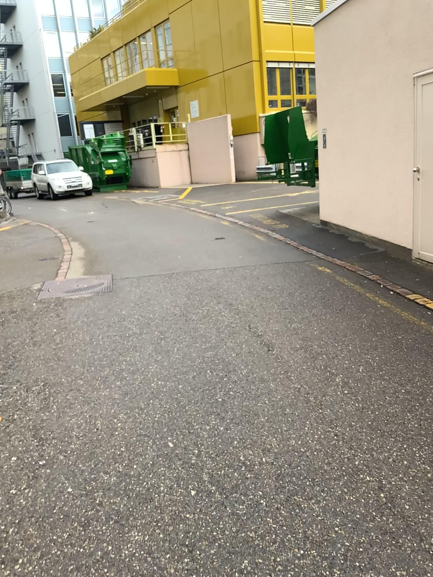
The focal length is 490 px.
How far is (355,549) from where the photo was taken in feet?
6.28

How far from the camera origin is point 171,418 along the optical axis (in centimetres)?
288

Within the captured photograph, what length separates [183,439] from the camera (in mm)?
2670

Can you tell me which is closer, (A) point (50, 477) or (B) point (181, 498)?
(B) point (181, 498)

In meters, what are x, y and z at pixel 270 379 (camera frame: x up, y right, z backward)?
(-0.61, 0.36, -3.30)

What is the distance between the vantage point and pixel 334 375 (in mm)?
3313

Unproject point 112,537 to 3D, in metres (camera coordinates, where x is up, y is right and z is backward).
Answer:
(-1.03, -0.43, -2.03)

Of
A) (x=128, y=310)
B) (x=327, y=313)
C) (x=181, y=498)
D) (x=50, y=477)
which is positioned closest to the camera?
(x=181, y=498)

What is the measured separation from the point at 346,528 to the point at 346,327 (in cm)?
231

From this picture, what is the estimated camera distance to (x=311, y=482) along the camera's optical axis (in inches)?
89.9

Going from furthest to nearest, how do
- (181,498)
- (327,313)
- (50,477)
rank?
1. (327,313)
2. (50,477)
3. (181,498)

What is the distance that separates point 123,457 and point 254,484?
70 cm

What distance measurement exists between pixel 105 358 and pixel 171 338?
0.59 metres

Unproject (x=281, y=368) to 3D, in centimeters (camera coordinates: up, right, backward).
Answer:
(-56, 46, -345)

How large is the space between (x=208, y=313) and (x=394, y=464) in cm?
250

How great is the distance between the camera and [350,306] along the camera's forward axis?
15.2ft

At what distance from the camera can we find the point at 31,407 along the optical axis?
310 centimetres

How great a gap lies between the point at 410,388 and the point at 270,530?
1.49 m

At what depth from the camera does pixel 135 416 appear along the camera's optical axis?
2.92 meters

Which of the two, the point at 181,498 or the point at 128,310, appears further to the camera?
the point at 128,310

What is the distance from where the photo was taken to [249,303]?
4803 mm

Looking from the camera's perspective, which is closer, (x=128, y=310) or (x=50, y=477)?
(x=50, y=477)

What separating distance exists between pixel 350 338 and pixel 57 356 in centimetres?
232
